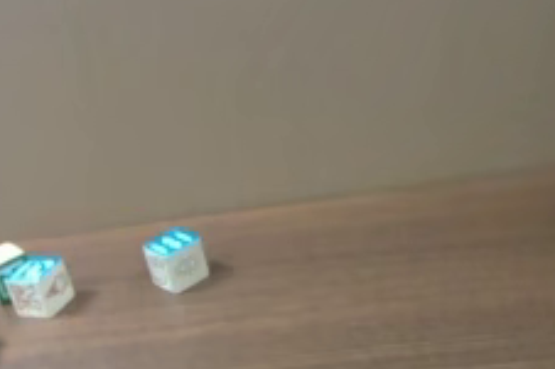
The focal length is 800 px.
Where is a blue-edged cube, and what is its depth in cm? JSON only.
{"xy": [38, 279], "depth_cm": 52.8}
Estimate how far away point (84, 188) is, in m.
0.645
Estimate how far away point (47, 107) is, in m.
0.614
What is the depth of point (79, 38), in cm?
58.8
